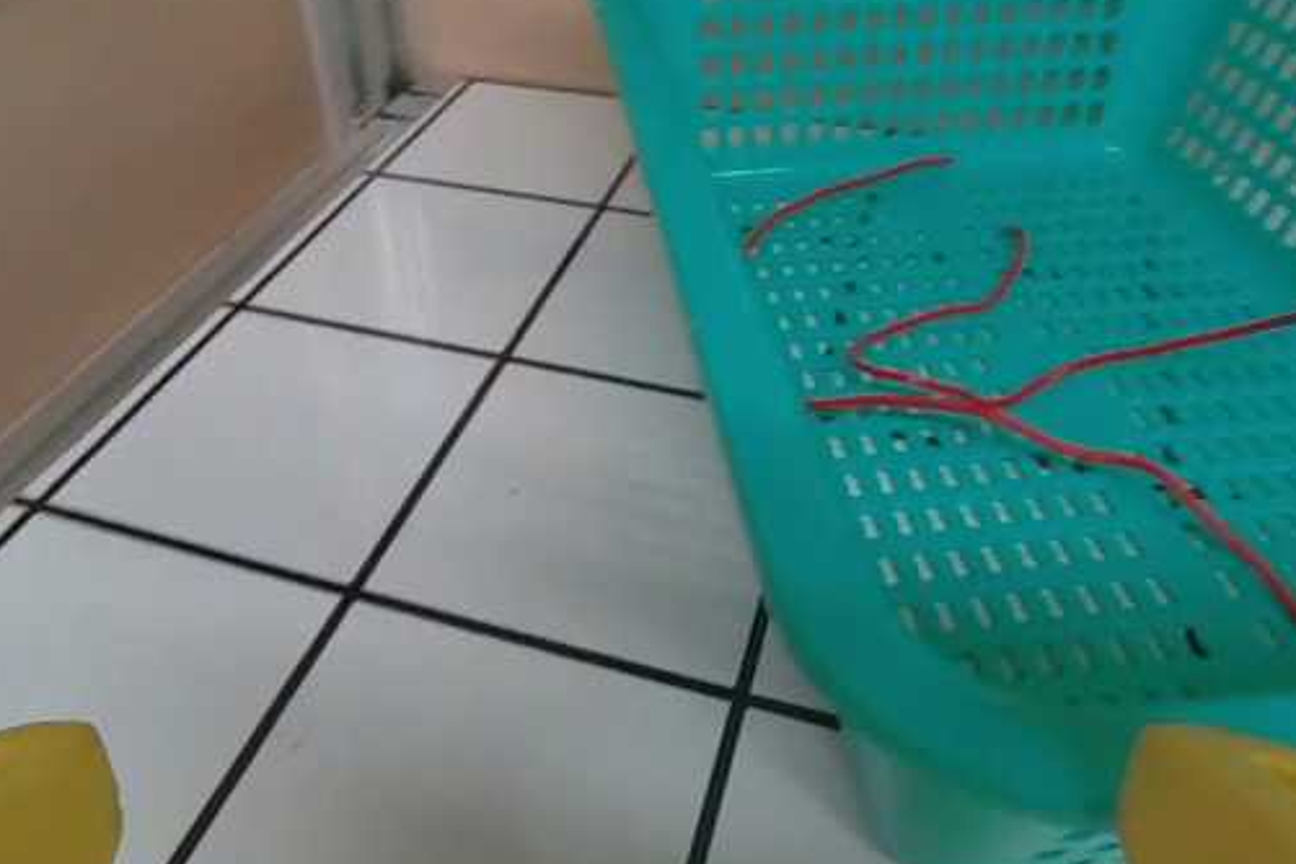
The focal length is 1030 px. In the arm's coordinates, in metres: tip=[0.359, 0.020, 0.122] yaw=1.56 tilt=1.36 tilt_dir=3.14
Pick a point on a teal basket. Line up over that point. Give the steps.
Teal basket: pixel (919, 9)
Going straight down, the gripper lands: below the picture
Error right in the picture: about 0.116 m
Error up in the picture: about 0.346 m
Picture right, in the arm's axes = (cos(yaw), sin(yaw)) = (cos(1.56), sin(1.56)) = (0.011, 1.000)
Picture up, in the arm's axes = (-sin(yaw), cos(yaw)) = (-1.000, 0.011)
Move = error right * picture right + error up * picture up = 0.116 * (0.011, 1.000) + 0.346 * (-1.000, 0.011) = (-0.345, 0.120) m
Goal = tip + move = (0.359, 0.020) + (-0.345, 0.120) = (0.014, 0.140) m
Distance to move = sqrt((-0.345)^2 + 0.120^2) = 0.365 m
Lined up already (within 0.02 m)? 0.365 >= 0.02, so no
